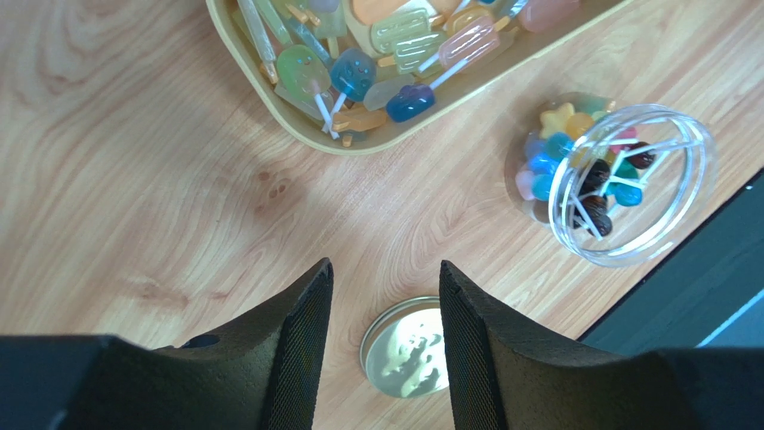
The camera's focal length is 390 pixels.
Query: What's the straight-line gap from fingertip to the jar at column 613, row 178?
[A] 15 centimetres
[B] 7 centimetres
Result: A
Query: Tell me whether the jaws would still fall short of the tan tray at column 532, row 45 once pushed 17 centimetres along their axis.
[A] No
[B] Yes
Result: A
Query: Horizontal alignment with the tan tray at column 532, row 45 requires moving which way, left or right?
[A] left
[B] right
Result: B
